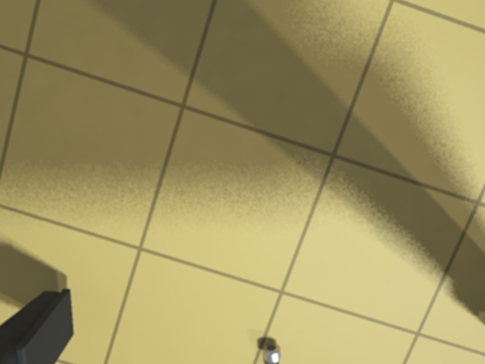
Estimate the distance that separates pixel x=400, y=60 and the bolt at x=272, y=361. (Unit: m)
=> ~0.08m
What's the as-the-crow-flies distance from pixel x=157, y=68 to pixel x=479, y=275? (Unit: m)
=> ~0.10m
How far into the scene is pixel x=374, y=167, counting from the camera? (Unit: m)
=> ~0.11m
How far does pixel x=328, y=57 sit from pixel x=374, y=167? (Unit: m)
=> ~0.03m
